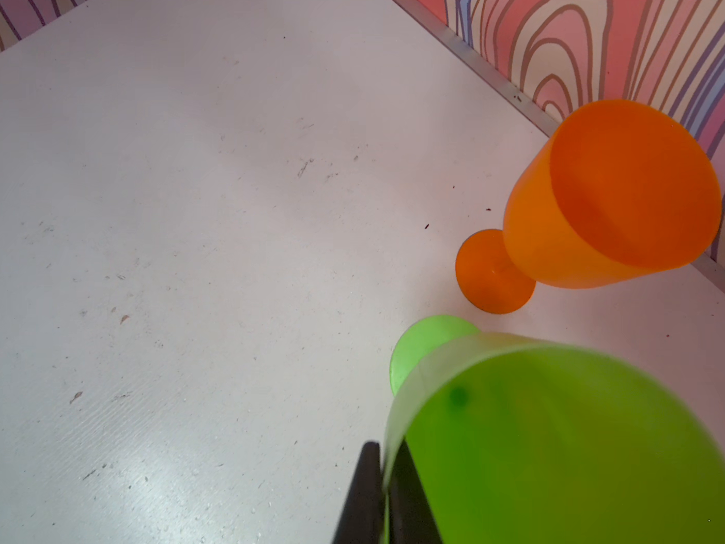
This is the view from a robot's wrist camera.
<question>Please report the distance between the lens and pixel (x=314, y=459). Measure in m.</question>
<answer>Roughly 0.282 m from the viewpoint.</answer>
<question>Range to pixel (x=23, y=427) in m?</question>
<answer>Looks like 0.289 m.</answer>
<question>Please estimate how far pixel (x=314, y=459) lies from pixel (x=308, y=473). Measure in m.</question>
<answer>The distance is about 0.010 m.</answer>
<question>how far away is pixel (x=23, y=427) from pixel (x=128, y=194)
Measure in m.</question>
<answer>Close to 0.194 m.</answer>
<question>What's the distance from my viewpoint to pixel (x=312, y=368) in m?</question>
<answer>It's roughly 0.298 m from the lens.</answer>
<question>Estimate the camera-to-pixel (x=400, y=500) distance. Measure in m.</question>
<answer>0.071 m, roughly.</answer>
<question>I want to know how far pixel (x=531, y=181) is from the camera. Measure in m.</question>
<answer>Roughly 0.172 m from the viewpoint.</answer>
